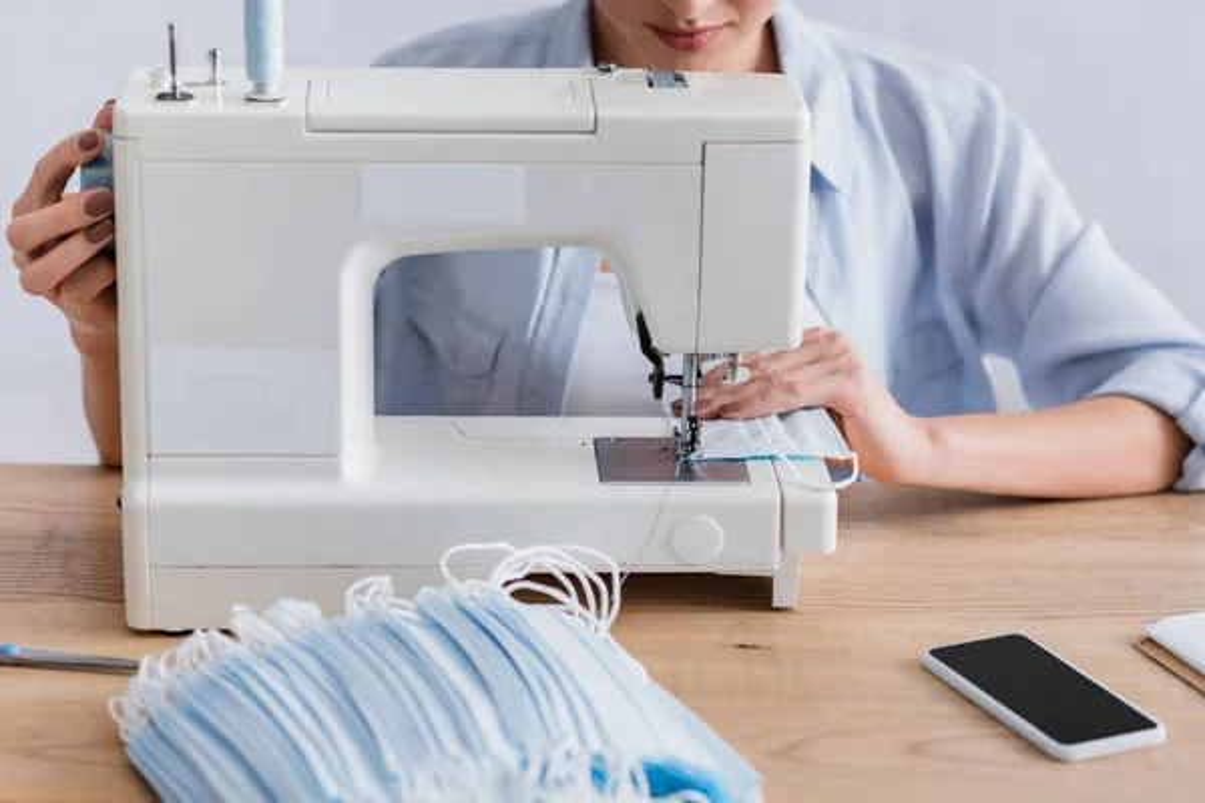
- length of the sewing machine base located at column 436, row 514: 0.38 meters
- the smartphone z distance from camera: 1.41 meters
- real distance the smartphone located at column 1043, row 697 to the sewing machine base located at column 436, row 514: 0.34 meters
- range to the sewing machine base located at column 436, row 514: 1.49 meters
